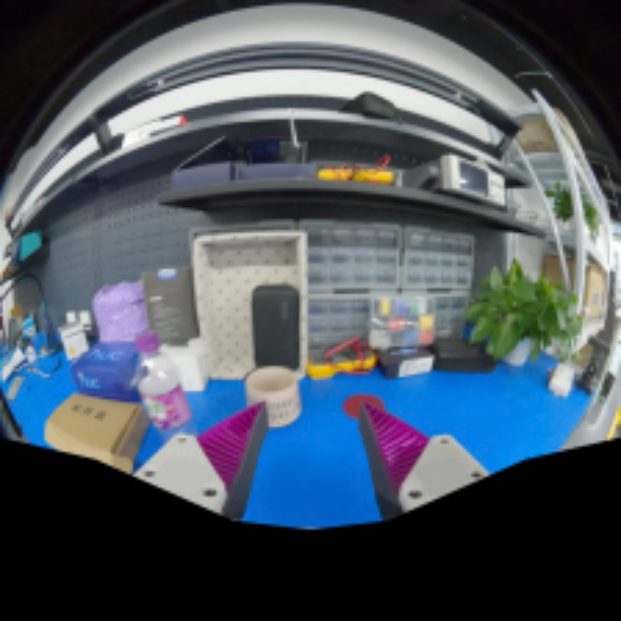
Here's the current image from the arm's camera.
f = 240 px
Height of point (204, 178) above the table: 0.488 m
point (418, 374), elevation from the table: 0.000 m
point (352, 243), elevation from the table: 0.323 m
